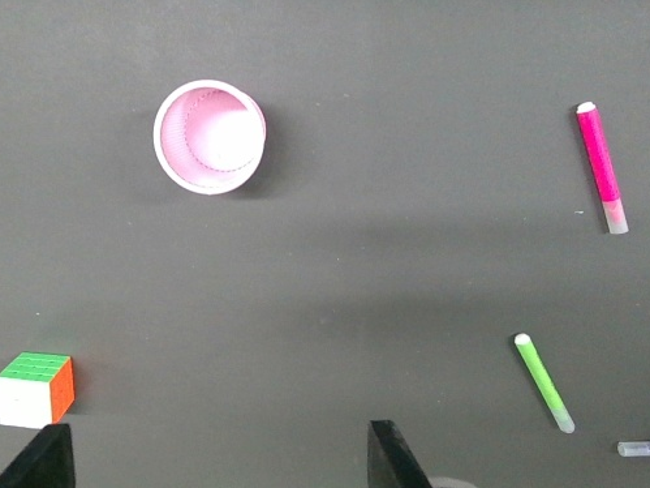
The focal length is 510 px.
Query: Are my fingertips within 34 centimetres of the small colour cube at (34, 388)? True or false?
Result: false
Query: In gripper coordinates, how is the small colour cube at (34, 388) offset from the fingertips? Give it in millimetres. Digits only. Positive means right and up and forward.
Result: [-227, -104, 369]
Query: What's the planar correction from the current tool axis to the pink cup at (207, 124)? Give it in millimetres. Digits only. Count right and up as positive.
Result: [-36, 169]
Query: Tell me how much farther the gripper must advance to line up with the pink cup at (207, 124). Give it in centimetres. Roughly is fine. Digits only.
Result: 34
